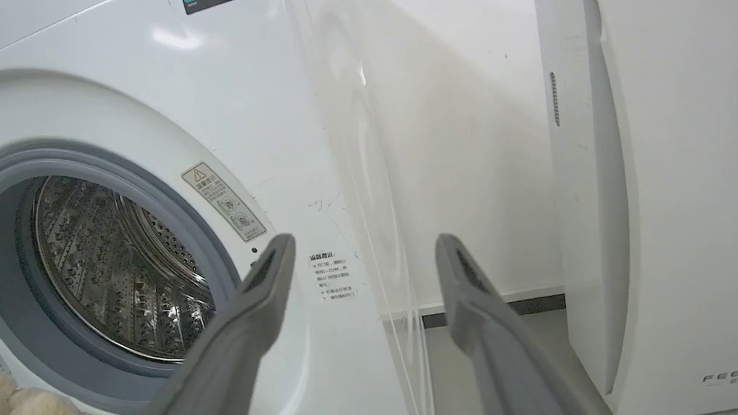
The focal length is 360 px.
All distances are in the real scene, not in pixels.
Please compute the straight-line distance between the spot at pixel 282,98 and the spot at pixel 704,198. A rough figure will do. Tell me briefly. roughly 487 millimeters
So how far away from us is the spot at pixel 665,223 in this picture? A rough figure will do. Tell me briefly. Roughly 430 millimeters from the viewpoint.
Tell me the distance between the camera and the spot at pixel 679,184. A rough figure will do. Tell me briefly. Its depth is about 415 millimeters.
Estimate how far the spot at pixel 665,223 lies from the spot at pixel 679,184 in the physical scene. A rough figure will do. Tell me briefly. That's roughly 49 millimeters.
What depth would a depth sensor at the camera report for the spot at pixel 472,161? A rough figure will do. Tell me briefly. Approximately 783 millimeters.
